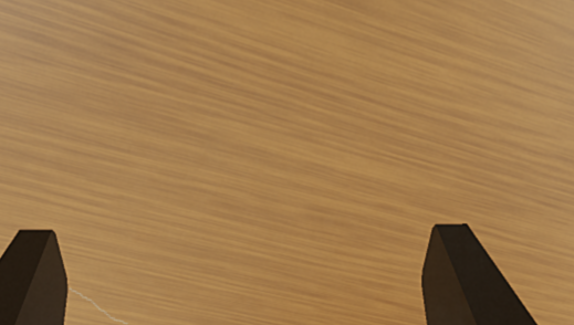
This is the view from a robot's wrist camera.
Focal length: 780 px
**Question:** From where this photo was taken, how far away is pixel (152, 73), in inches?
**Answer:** ~5.9in

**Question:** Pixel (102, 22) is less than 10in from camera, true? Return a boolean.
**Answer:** true

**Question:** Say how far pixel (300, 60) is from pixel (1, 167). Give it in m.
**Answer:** ~0.070m

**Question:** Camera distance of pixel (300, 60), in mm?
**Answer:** ~149mm

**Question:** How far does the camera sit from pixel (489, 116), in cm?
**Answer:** ~16.2cm

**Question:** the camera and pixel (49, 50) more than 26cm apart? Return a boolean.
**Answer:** false

